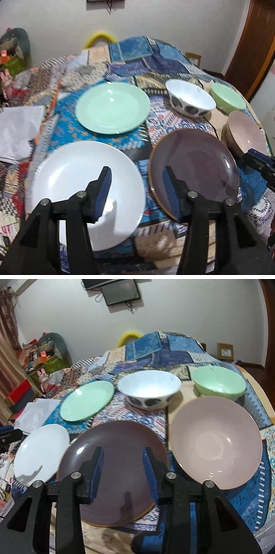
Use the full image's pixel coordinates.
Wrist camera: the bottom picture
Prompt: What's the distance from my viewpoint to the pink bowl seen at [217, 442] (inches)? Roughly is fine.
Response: Around 8 inches.

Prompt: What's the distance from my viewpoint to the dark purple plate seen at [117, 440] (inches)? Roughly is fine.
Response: Around 9 inches.

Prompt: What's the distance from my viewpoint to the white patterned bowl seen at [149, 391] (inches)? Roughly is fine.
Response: Around 13 inches.

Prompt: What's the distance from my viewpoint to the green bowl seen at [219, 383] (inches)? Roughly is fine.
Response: Around 12 inches.

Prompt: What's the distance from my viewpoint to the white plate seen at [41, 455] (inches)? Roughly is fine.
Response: Around 10 inches.

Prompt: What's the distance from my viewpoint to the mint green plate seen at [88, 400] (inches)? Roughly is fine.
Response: Around 15 inches.

